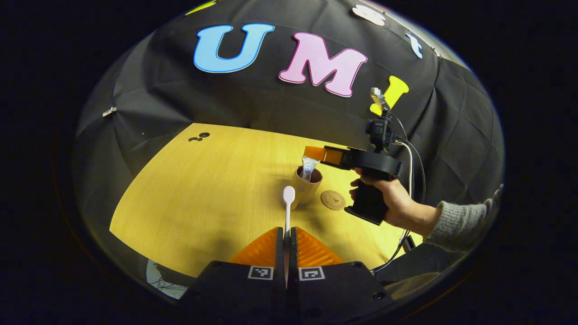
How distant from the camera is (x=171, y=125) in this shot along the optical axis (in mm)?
546

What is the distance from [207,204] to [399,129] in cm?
109.2

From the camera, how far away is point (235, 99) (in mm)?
561

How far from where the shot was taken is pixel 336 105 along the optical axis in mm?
617

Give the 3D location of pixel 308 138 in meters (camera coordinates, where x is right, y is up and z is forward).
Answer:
(0.111, 0.171, 0.777)

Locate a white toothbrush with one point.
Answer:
[287,201]

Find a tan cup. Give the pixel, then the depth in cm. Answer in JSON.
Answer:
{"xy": [305, 189], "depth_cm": 34.8}

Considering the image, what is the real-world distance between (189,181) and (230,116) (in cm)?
43.2

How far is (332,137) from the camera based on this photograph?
765mm

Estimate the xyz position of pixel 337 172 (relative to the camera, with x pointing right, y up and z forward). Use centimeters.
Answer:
(20.9, -2.9, 58.5)

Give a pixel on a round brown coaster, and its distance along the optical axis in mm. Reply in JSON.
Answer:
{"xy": [332, 200], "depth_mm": 442}

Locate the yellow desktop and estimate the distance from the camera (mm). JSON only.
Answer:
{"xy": [203, 190], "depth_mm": 351}

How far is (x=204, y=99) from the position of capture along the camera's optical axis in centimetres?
53.3

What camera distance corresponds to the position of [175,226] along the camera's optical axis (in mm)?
234

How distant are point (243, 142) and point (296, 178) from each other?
361 millimetres

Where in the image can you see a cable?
(411,173)

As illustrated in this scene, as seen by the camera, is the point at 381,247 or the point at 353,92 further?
the point at 353,92

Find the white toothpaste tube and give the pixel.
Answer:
(309, 164)

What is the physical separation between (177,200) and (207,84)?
54.9 centimetres

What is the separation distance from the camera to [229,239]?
263 mm

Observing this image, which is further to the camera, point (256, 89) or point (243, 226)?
point (256, 89)

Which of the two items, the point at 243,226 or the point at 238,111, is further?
the point at 238,111

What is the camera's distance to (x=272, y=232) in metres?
0.123
